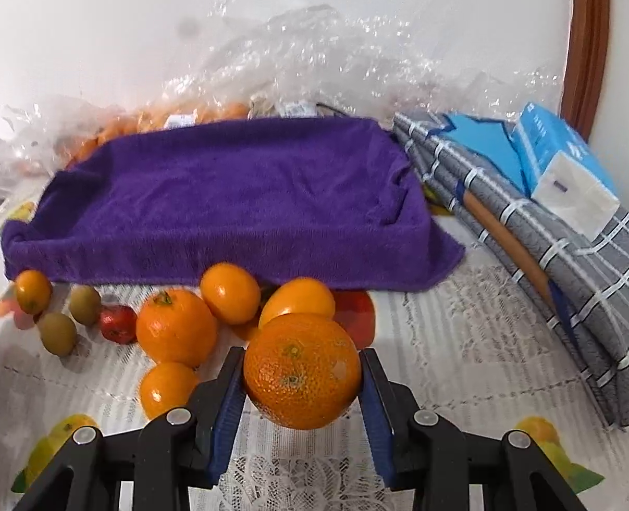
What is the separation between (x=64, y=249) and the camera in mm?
182

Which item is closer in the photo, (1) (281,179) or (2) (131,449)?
(2) (131,449)

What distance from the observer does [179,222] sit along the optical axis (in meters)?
0.245

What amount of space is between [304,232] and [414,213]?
0.251 ft

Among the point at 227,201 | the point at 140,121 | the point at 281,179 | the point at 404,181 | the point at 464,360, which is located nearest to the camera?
the point at 464,360

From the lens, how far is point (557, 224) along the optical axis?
19.8 cm

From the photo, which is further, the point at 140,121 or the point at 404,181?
the point at 140,121

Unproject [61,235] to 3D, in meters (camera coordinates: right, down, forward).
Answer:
(-0.236, -0.023, 0.232)

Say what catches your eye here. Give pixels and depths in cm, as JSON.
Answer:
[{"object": "small red fruit", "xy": [116, 322], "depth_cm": 15.5}]

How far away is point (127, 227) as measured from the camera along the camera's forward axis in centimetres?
24.3

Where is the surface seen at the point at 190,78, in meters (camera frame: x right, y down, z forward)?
(-0.182, -0.269, 0.405)

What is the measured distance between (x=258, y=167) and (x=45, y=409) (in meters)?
0.276

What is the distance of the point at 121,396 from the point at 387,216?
212 mm

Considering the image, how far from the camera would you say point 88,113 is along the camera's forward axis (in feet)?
1.108

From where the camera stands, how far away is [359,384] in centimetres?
9.9

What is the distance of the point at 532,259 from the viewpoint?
0.177m

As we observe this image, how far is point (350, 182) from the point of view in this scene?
0.928ft

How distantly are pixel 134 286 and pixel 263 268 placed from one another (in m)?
0.096
